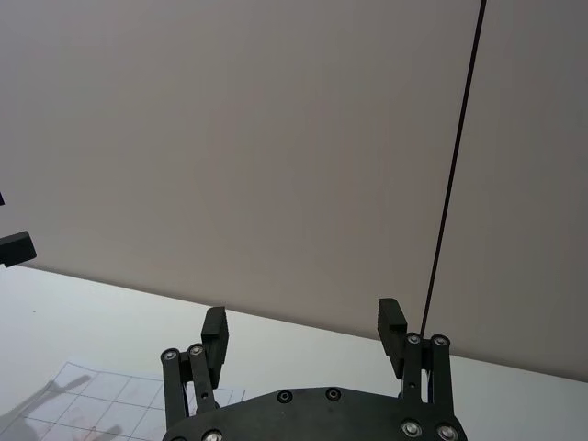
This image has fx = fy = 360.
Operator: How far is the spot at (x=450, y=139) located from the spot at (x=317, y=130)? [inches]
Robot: Straight line: 5.1 inches.
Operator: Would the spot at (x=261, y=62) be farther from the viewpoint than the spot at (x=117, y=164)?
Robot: No.
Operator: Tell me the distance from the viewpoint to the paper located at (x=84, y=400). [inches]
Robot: It's about 14.6 inches away.
